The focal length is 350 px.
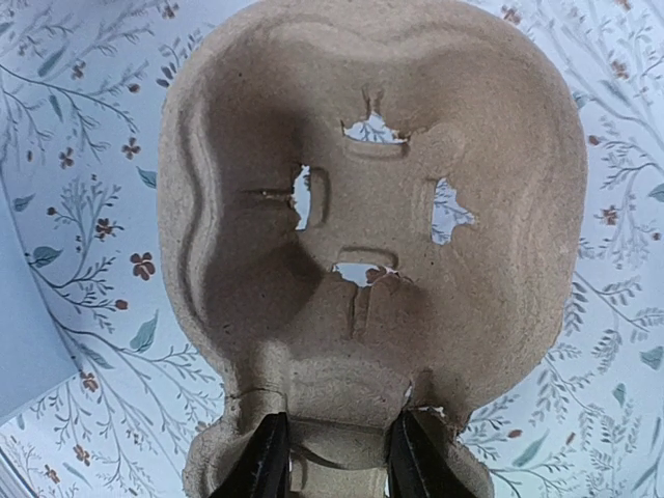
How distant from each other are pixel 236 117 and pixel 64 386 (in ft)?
0.768

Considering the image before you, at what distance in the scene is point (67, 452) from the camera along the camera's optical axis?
0.618 feet

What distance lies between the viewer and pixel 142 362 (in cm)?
18.2

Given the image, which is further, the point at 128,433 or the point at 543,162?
the point at 128,433

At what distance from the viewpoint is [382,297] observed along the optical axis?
0.365 feet

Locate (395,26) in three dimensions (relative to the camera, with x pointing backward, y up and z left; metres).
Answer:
(-0.067, 0.049, -0.014)

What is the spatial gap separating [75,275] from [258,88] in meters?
0.185

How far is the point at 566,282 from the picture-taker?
0.072 m

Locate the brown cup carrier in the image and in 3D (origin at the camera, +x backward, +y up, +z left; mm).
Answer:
[364,208], at (-115, 13, -10)

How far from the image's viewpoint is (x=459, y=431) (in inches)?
3.40

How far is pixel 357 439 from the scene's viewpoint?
0.291 ft

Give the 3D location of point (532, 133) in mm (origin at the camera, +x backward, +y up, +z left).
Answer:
(-74, 28, -48)

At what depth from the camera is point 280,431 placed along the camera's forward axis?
0.277 ft

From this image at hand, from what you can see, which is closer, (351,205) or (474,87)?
(474,87)

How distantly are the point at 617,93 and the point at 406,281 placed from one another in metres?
0.207

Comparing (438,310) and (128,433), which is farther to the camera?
(128,433)

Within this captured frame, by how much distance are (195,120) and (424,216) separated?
0.251 feet

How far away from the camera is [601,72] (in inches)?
6.59

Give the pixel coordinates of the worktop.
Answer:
(83, 157)
